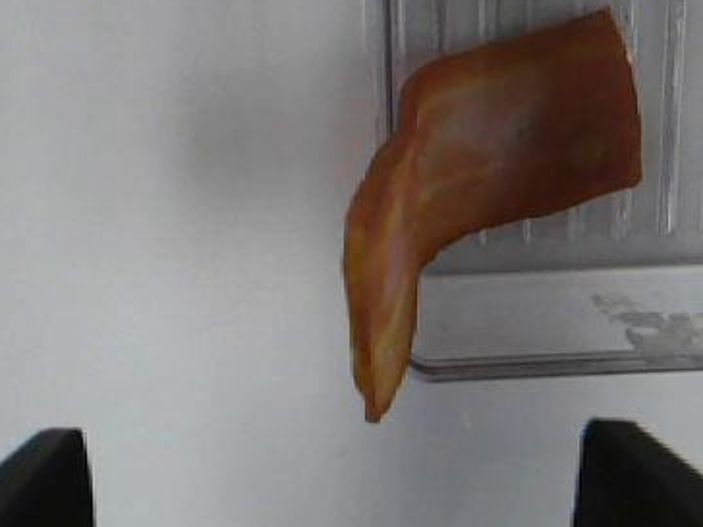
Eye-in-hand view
Where along the depth axis is the spot at (632,226), counting from the camera, in centimeters?
23.7 centimeters
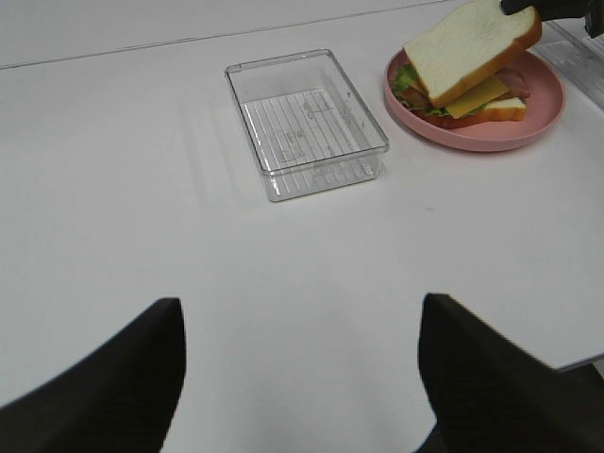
Where along the depth axis is the spot at (379,406), counting from the camera, in centimeters?
34.6 centimeters
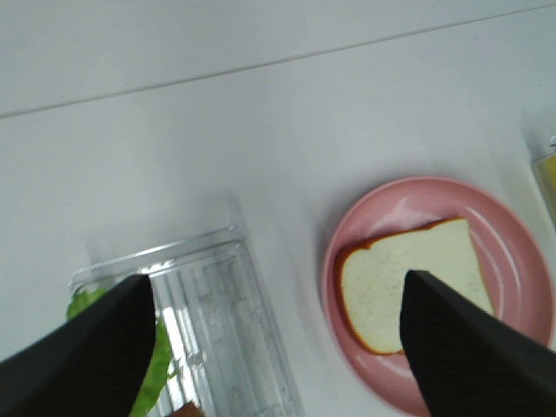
Where along the depth axis is the spot at (140,342), counting from the camera, in centimeters?
10.8 centimeters
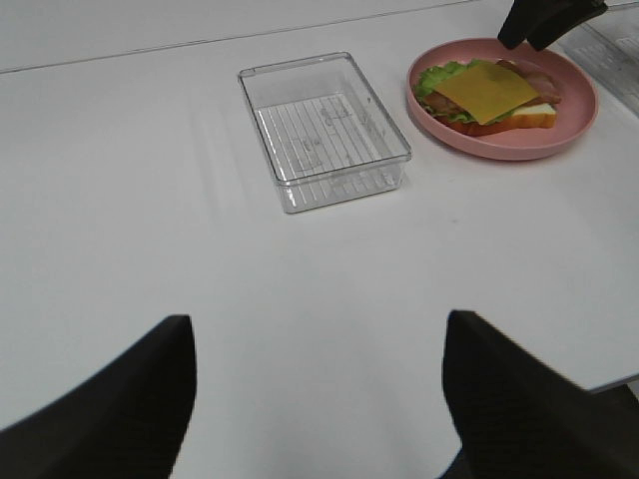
Where along the depth axis is the spot at (277,299), counting from the camera, in centimeters?
41.5 centimeters
